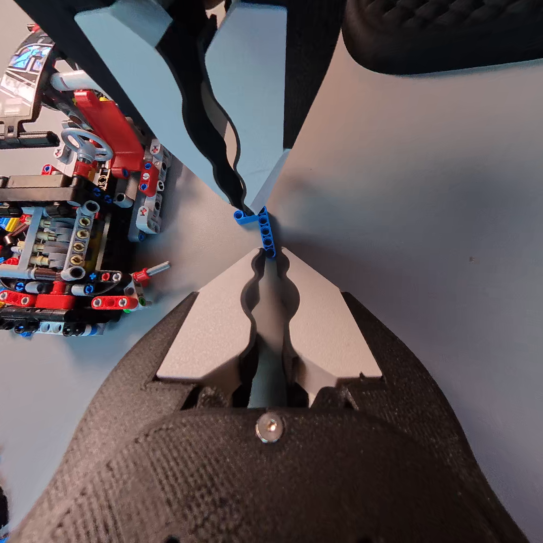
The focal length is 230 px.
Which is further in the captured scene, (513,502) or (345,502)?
(513,502)

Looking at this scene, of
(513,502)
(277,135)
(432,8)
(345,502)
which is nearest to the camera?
(345,502)

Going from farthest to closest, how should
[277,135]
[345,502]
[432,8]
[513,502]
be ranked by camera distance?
1. [432,8]
2. [513,502]
3. [277,135]
4. [345,502]

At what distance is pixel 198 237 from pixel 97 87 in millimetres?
97

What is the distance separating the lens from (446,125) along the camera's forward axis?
0.161 meters

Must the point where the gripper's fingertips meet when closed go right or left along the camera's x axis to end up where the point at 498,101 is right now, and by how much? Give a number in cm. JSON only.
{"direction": "right", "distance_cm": 15.9}

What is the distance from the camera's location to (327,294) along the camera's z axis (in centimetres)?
9.5

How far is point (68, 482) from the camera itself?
1.78 inches

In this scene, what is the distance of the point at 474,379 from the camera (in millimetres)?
127

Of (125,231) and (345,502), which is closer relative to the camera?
(345,502)

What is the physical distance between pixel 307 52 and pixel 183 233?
132mm

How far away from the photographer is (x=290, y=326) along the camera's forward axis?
0.080 m

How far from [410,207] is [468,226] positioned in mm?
36

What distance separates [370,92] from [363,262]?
0.442ft

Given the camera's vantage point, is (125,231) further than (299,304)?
Yes

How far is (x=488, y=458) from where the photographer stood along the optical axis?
0.119 metres

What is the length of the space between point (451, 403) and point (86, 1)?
0.719 ft

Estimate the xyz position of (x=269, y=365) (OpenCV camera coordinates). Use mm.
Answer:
(-1, 58, 141)

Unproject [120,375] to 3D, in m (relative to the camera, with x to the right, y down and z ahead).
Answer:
(-0.042, 0.029, 0.064)

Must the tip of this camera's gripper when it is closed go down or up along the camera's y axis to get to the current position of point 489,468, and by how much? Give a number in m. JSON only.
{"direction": "down", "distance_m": 0.116}

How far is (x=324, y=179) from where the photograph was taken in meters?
0.164

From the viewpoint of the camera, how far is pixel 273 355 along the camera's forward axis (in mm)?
142

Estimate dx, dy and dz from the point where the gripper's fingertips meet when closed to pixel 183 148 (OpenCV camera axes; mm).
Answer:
(-40, -41, -50)

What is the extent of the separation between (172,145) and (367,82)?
166 mm

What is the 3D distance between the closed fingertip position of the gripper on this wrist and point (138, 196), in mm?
105

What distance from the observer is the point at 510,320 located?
0.430ft

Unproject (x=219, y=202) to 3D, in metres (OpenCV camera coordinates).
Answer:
(-0.039, -0.051, 0.169)
